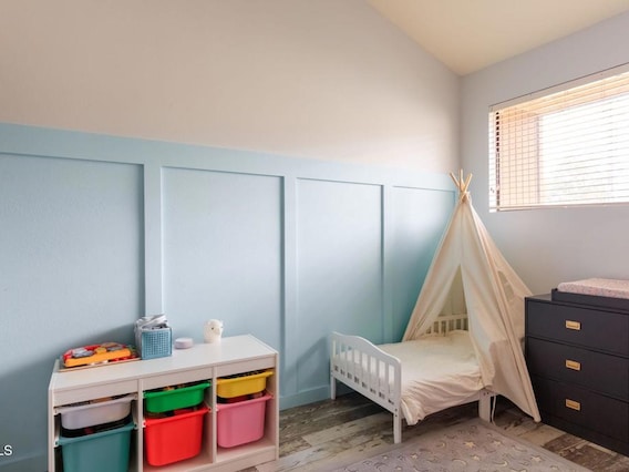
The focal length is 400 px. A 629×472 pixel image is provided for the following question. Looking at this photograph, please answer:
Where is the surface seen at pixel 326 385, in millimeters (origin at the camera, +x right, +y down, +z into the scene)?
(88, 1112, 2962)

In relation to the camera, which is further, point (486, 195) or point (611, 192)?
point (486, 195)

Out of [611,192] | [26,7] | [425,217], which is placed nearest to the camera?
[26,7]

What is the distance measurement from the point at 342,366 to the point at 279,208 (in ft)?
3.92

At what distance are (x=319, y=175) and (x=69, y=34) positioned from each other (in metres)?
1.66

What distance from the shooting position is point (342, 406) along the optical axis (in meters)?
2.83

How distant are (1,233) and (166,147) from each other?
0.93 m

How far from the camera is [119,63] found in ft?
7.33

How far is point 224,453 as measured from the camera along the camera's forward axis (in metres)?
2.15

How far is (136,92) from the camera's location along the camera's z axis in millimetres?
2287

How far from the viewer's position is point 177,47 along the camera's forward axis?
239 centimetres

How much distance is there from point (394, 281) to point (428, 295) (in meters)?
0.28

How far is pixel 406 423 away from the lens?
245cm

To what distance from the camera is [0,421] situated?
2.00 metres

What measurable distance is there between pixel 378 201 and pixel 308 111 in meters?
0.89

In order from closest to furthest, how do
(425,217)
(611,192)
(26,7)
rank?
1. (26,7)
2. (611,192)
3. (425,217)

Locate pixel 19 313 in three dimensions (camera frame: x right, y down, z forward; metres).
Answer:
(-1.50, 0.39, 2.04)

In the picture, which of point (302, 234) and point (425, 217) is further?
point (425, 217)

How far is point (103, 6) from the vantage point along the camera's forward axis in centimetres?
219

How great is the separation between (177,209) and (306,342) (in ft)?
4.25

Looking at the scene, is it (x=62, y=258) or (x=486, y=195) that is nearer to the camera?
(x=62, y=258)

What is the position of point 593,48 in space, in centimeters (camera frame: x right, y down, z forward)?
(193, -130, 273)

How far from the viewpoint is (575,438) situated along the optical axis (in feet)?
7.85
